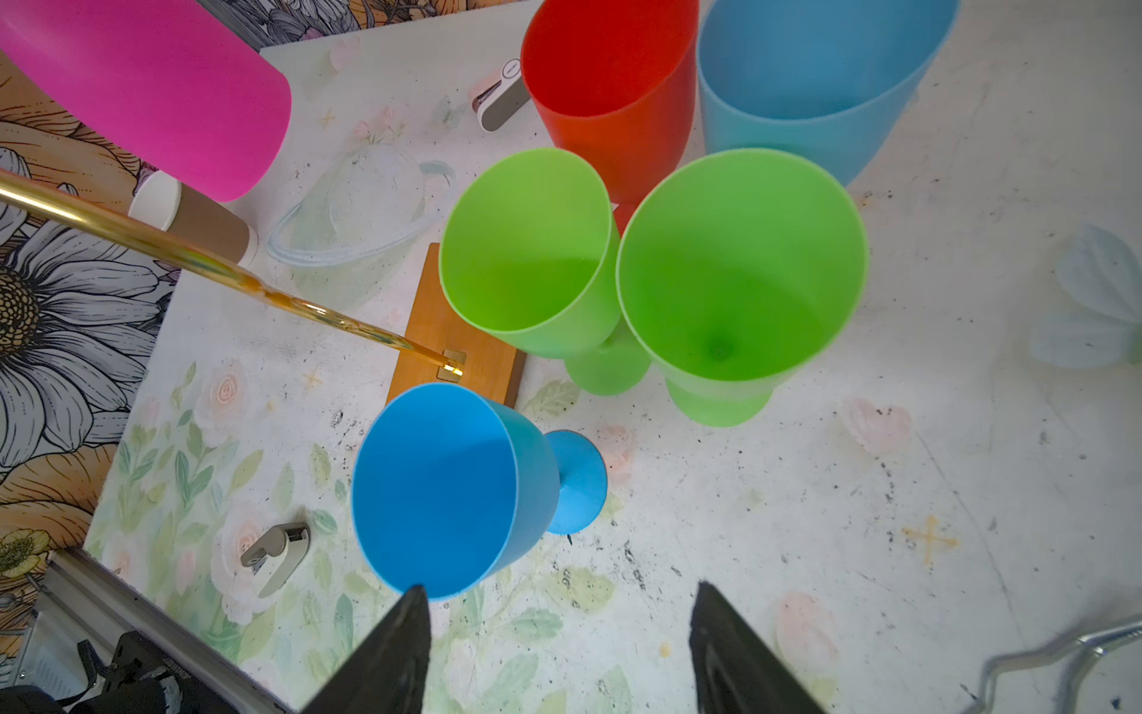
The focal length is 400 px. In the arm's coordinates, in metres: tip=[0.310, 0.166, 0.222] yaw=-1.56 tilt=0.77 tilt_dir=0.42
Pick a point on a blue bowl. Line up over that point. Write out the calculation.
Blue bowl: at (810, 70)
Going straight down, the gripper lands at: (659, 517)
Error right in the picture ≈ 0.098 m
Error up in the picture ≈ 0.210 m
Picture right, in the arm's axes = (cos(yaw), sin(yaw)) = (cos(-1.56), sin(-1.56)) = (0.011, -1.000)
Picture up, in the arm's axes = (-sin(yaw), cos(yaw)) = (1.000, 0.011)
Move = error right * picture right + error up * picture up = 0.098 * (0.011, -1.000) + 0.210 * (1.000, 0.011) = (0.211, -0.096) m
Goal = tip + move = (0.310, 0.166) + (0.211, -0.096) = (0.521, 0.070) m
Length of the move = sqrt(0.211^2 + (-0.096)^2) = 0.232 m
Lined up to begin with (within 0.02 m)? 0.232 >= 0.02, so no
